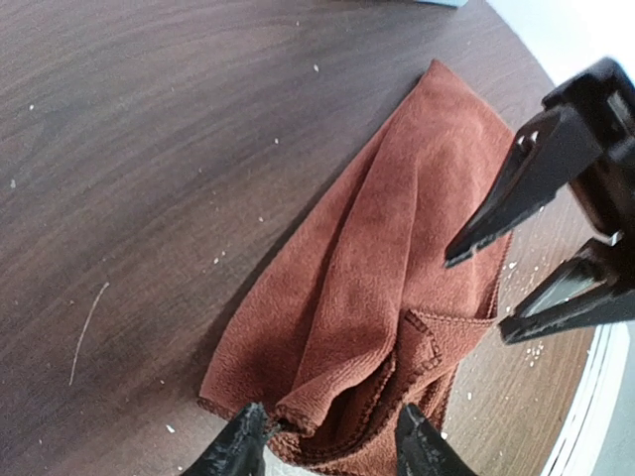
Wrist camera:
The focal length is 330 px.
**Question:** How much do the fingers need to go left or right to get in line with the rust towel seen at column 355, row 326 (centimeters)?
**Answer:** 1.3 cm to the right.

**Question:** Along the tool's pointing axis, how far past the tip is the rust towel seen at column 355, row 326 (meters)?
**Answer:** Roughly 0.066 m.

